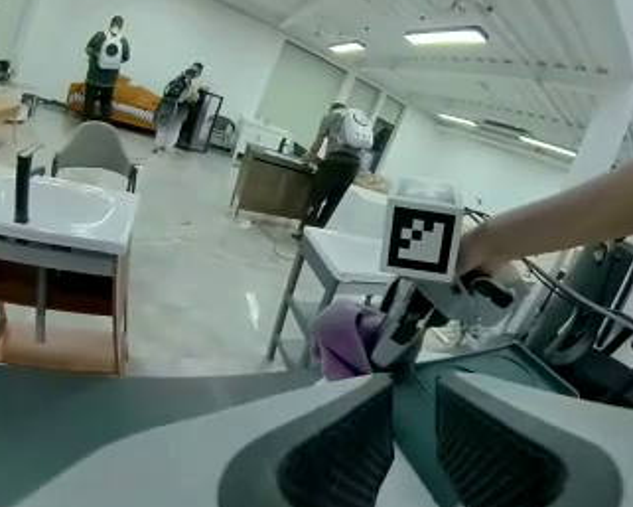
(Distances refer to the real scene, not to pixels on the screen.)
<question>distance from the point at (x=373, y=101) to the point at (x=279, y=97)?</question>
<answer>They're about 1.76 meters apart.</answer>
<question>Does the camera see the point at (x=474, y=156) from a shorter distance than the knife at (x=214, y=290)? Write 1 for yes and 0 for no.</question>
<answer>I can't find the knife in this picture.</answer>
<question>What's the depth of the point at (x=519, y=18) in this frame?</question>
<answer>The depth is 1.80 meters.</answer>
<question>Give a pixel on any box, and its distance along the optical axis in metres.</question>
<answer>(x=499, y=360), 0.37 meters</answer>
<question>Depth estimate for the cloth, please.</question>
<answer>Around 0.30 meters.</answer>
